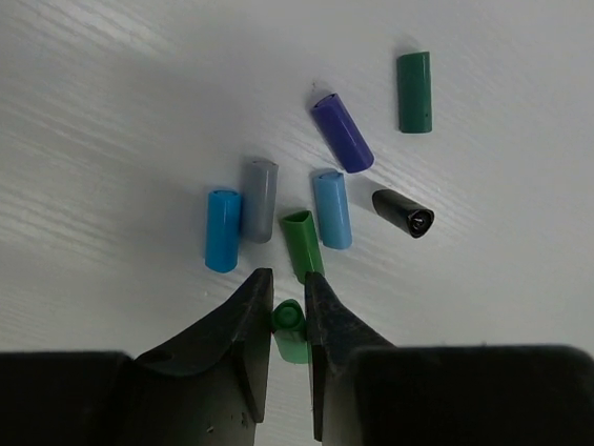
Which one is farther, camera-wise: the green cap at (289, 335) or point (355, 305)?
It would be the green cap at (289, 335).

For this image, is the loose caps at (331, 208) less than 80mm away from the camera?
no

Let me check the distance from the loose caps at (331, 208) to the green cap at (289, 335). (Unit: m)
Approximately 0.053m.

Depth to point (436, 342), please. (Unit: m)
Looks like 0.211m.

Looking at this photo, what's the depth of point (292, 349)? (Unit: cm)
I'd say 14.8cm.

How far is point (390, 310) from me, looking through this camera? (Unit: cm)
Depth: 19.7cm.

